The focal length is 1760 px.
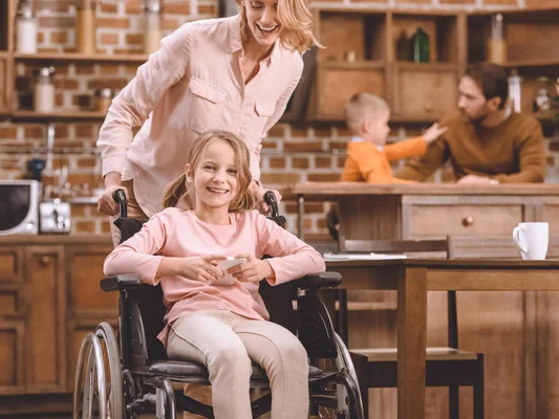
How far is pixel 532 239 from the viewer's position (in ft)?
14.5

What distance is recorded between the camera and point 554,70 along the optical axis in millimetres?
9121

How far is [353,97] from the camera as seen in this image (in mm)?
7857

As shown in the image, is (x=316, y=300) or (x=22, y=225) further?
(x=22, y=225)

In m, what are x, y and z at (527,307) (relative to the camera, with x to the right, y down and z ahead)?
(0.84, 0.33, 5.96)

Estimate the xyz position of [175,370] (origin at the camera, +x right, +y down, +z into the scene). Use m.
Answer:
(-0.21, 0.33, 3.61)

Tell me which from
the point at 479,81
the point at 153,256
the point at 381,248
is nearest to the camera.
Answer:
the point at 153,256

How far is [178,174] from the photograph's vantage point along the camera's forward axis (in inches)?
179

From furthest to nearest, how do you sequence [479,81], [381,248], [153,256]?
[479,81]
[381,248]
[153,256]

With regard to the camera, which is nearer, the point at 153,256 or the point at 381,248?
the point at 153,256

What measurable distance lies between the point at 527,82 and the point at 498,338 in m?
3.41

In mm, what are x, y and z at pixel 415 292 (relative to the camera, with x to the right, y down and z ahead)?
(323, 197, 4151)

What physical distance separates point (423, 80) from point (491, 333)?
3124 millimetres

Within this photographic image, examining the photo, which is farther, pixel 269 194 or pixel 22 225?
pixel 22 225

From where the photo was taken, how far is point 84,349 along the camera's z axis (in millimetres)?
4205

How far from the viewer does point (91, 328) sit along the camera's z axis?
26.2ft

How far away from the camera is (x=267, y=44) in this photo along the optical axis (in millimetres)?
4287

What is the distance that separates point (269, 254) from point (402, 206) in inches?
87.2

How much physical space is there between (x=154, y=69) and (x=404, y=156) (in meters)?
3.63

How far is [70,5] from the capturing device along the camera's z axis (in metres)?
8.83

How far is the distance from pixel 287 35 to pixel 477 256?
96.9 inches

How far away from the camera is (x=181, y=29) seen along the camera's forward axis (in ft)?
14.3

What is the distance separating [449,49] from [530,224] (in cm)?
486
